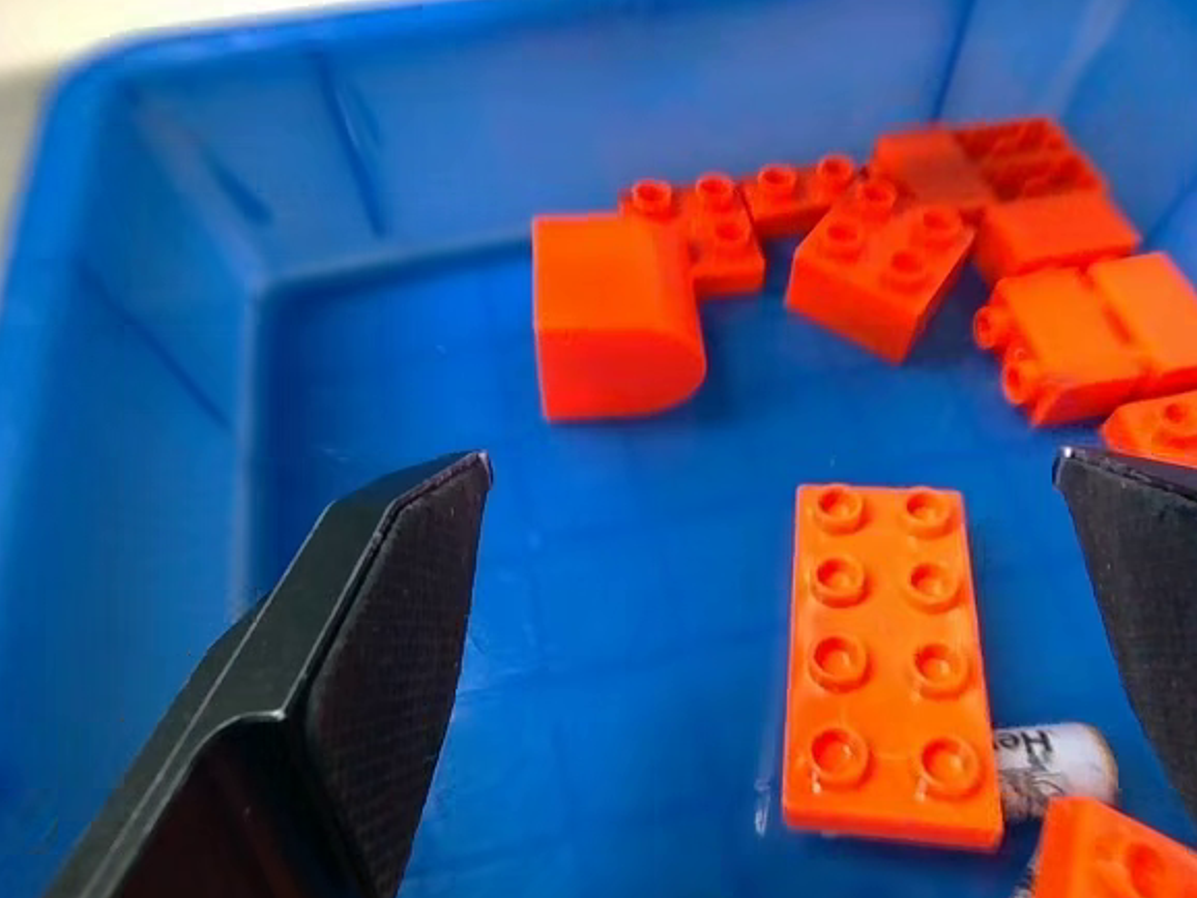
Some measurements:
<question>Width across the orange block near column 887, row 745, please. Give it in inches. Leave out the unit.</question>
<answer>1.2</answer>
<question>How long does the orange block near column 887, row 745 measure from end to end? Give it in inches. Leave out the unit.</question>
<answer>2.4</answer>
<question>What's the range from the camera to the orange block near column 887, row 745? Give it in inches. Leave out the unit.</question>
<answer>5.1</answer>
